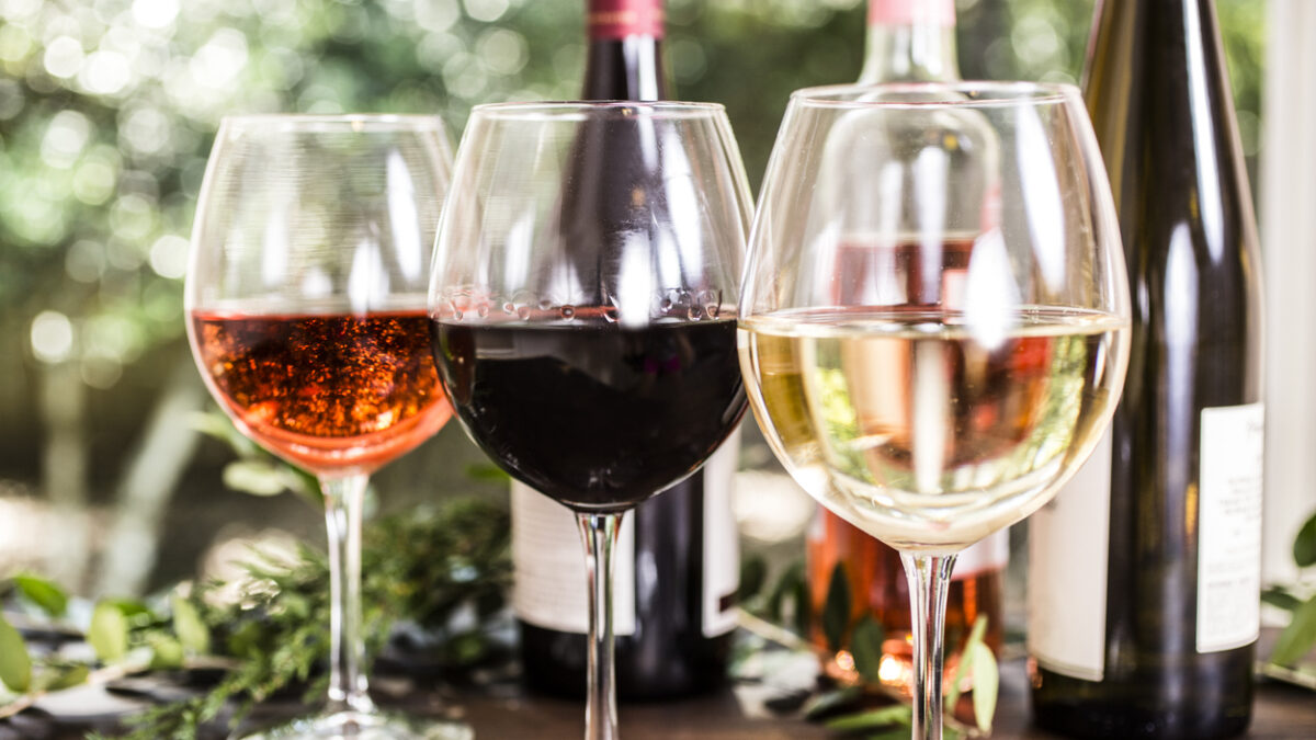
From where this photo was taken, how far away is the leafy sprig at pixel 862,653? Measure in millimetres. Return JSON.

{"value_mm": 712}

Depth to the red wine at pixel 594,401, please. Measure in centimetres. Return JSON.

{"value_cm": 57.9}

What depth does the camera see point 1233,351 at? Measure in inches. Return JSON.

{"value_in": 26.9}

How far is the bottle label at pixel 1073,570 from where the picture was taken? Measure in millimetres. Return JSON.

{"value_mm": 673}

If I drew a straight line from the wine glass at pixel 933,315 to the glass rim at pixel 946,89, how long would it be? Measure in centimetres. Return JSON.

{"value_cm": 5.8}

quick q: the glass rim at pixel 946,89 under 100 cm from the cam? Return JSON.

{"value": true}

